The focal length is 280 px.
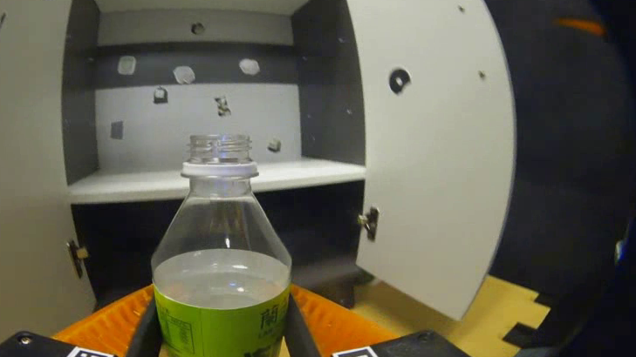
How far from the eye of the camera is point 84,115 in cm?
35.0

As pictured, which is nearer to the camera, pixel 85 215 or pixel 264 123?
pixel 85 215

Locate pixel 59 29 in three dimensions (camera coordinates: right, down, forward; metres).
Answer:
(-0.287, -0.211, 0.177)

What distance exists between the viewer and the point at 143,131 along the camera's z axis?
498 millimetres

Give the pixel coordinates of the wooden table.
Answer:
[450,319]

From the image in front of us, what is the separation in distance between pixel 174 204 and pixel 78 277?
1.040 ft

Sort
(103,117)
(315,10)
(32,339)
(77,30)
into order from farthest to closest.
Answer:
(315,10)
(103,117)
(77,30)
(32,339)

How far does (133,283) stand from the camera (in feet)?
1.185

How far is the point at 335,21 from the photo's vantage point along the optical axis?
48.9cm

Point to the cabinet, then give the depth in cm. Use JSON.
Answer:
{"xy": [143, 185], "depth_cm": 33.6}

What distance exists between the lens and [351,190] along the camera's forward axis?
52.5 cm

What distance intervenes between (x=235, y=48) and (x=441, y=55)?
47.9cm

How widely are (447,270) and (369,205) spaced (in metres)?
0.190

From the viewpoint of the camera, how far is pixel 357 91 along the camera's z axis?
1.584 feet

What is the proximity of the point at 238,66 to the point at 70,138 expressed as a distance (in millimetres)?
426

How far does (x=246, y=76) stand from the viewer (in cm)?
60.3

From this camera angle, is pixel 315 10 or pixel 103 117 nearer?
pixel 103 117

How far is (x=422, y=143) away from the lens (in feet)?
1.188

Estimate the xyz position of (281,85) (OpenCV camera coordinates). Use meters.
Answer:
(-0.080, -0.260, 0.655)
